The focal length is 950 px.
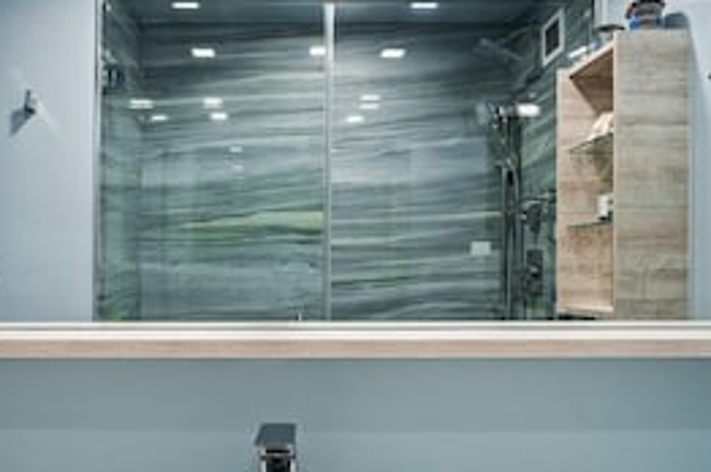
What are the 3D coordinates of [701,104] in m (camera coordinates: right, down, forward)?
(0.48, -0.18, 1.34)

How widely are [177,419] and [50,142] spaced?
1.36 ft

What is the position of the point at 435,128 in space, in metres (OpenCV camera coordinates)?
(0.10, -0.14, 1.28)

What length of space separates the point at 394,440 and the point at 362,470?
6 cm

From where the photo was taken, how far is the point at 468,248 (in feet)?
4.19

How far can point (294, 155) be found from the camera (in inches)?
49.9

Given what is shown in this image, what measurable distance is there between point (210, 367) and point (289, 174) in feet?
0.94

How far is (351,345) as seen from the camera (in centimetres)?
112

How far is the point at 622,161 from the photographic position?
1317 mm

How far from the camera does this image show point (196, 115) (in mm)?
1264

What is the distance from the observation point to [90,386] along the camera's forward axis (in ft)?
4.23

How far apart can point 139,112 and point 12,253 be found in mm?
257

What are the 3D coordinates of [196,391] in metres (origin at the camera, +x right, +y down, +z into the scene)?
(-0.22, 0.22, 1.29)

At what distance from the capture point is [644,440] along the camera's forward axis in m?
1.32

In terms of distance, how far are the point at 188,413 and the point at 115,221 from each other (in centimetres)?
28

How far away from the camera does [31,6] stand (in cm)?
128

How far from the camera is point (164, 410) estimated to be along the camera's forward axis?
1292 mm

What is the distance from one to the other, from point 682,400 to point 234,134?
714 millimetres
